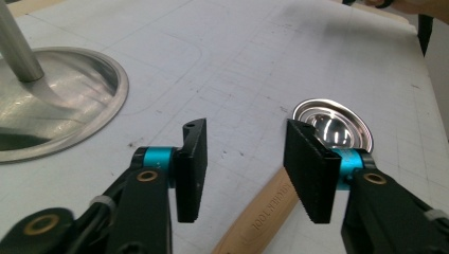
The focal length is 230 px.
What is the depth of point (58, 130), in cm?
18.0
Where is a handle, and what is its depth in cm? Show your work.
Position in the image: (254, 228)
Endpoints: (245, 209), (276, 232)
Span in pixels = sqrt((276 - 245)**2 + (232 - 209)**2) = 39 px
True span ~ 2.4 cm
Distance = focal length * true span / span in pixels = 230 * 2.4 / 39 = 14.2 cm
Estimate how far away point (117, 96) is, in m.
0.212
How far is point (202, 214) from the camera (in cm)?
15.4
